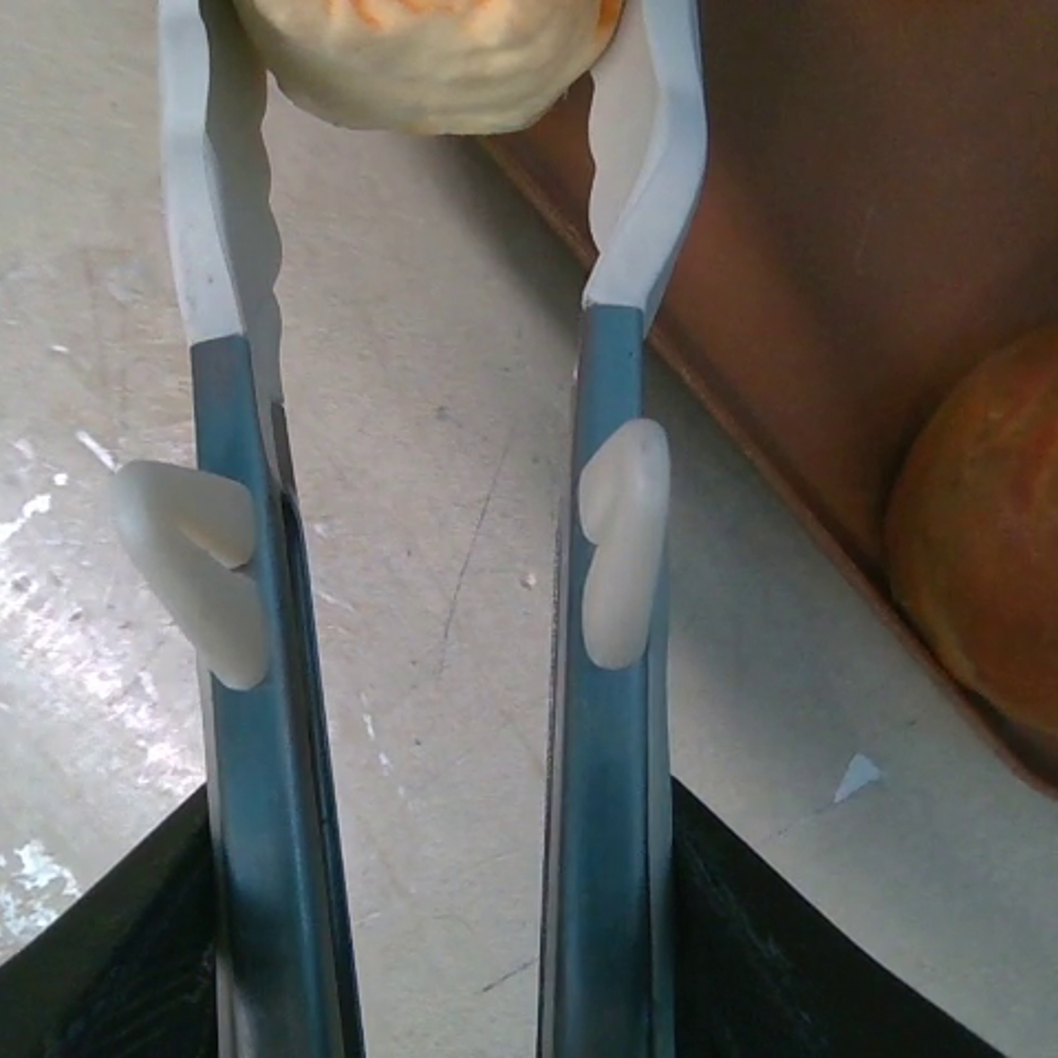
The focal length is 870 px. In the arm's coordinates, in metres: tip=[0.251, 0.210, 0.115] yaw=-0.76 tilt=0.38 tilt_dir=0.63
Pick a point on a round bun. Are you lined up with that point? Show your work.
Round bun: at (433, 67)
Spot straight below the gripper: (407, 613)
Error right in the picture ≈ 0.002 m
Error up in the picture ≈ 0.090 m
Picture right, in the arm's axes = (cos(yaw), sin(yaw)) = (cos(-0.76), sin(-0.76)) = (0.725, -0.689)
Picture up, in the arm's axes = (-sin(yaw), cos(yaw)) = (0.689, 0.725)
Move = error right · picture right + error up · picture up = 0.002 · (0.725, -0.689) + 0.090 · (0.689, 0.725) = (0.063, 0.064) m
New position = tip + move = (0.251, 0.210) + (0.063, 0.064) = (0.314, 0.274) m
Length of the move = √(0.063² + 0.064²) = 0.090 m
Lined up (within 0.02 m)? 0.090 ≥ 0.02, so no
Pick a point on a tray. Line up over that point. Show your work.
Tray: at (907, 208)
Spot straight below the gripper: (407, 613)
Error right in the picture ≈ 0.113 m
Error up in the picture ≈ 0.092 m
Picture right, in the arm's axes = (cos(yaw), sin(yaw)) = (cos(-0.76), sin(-0.76)) = (0.725, -0.689)
Picture up, in the arm's axes = (-sin(yaw), cos(yaw)) = (0.689, 0.725)
Move = error right · picture right + error up · picture up = 0.113 · (0.725, -0.689) + 0.092 · (0.689, 0.725) = (0.145, -0.011) m
New position = tip + move = (0.251, 0.210) + (0.145, -0.011) = (0.396, 0.199) m
Length of the move = √(0.145² + (-0.011)²) = 0.145 m
Lined up already (within 0.02 m)? 0.145 ≥ 0.02, so no
